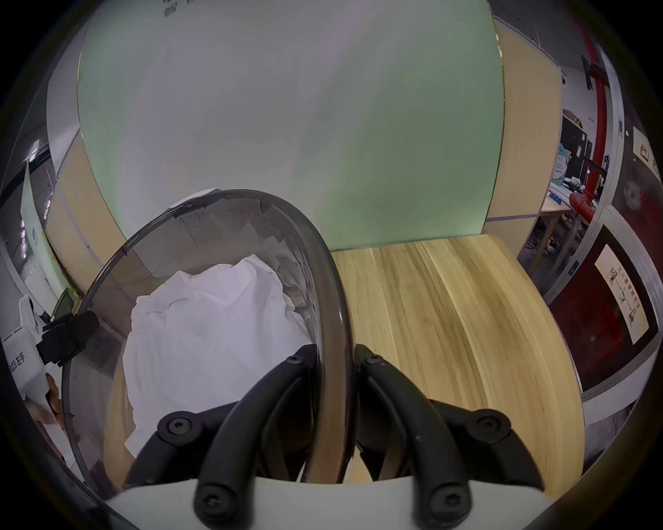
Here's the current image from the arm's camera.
(1) Does the surface at column 473, row 272 or the surface at column 386, row 120 sit farther from the camera?
Solution: The surface at column 473, row 272, I'd say.
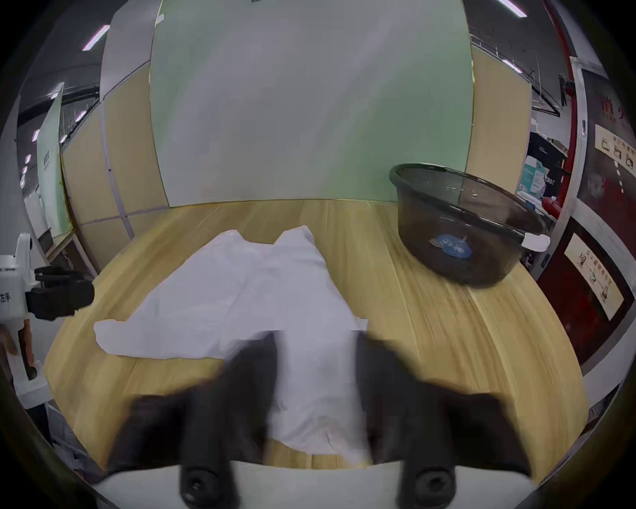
(2) Does the surface at column 445, row 242 or the surface at column 216, row 96 sit farther from the camera?
Solution: The surface at column 216, row 96, I'd say.
